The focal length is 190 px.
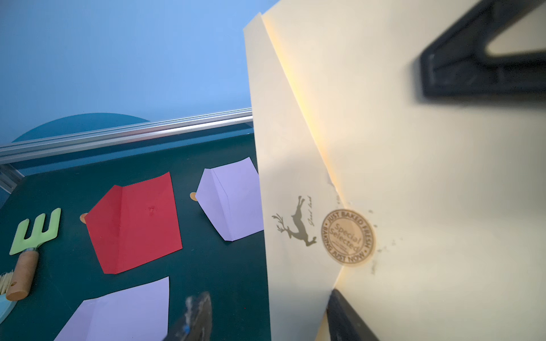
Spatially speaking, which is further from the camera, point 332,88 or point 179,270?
point 179,270

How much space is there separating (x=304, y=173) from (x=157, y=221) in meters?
0.384

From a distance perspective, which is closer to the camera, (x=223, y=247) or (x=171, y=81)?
(x=223, y=247)

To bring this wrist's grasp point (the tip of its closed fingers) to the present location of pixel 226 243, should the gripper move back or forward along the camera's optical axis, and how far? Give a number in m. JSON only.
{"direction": "forward", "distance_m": 0.263}

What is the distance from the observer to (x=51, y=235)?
364 millimetres

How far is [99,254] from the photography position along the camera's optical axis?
32.9cm

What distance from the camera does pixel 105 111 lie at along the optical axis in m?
0.457

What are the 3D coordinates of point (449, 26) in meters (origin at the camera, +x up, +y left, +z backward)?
(0.048, -0.057, -0.061)

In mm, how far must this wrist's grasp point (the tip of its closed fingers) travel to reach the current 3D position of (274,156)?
69

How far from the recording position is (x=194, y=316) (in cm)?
7.6

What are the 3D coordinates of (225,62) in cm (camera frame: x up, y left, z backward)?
(28.5, 11.0, -47.2)

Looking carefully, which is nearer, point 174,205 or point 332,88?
point 332,88

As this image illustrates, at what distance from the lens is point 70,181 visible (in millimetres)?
462

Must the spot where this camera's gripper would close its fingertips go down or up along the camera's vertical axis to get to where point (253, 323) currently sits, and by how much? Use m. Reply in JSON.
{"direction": "down", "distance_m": 0.137}

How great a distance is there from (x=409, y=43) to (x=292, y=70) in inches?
1.95

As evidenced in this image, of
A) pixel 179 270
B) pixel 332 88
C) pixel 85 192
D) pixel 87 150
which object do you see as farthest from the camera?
pixel 87 150

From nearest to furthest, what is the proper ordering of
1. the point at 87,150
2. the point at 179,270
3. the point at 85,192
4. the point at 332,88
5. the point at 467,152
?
the point at 467,152, the point at 332,88, the point at 179,270, the point at 85,192, the point at 87,150

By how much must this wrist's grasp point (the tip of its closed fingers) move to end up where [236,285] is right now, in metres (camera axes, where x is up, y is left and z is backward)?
(-0.101, 0.053, -0.218)

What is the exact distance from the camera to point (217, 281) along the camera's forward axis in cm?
31.6

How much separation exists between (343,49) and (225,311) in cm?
32.6

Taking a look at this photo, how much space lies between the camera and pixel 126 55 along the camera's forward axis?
0.405 meters

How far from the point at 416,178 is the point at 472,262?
3.1 cm

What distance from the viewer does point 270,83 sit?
4.27 inches

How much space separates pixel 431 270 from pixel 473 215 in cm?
2.3

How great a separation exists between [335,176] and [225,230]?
315 millimetres

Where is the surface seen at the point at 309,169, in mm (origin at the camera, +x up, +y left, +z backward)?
(8, -21, -99)

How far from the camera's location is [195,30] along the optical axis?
0.415m
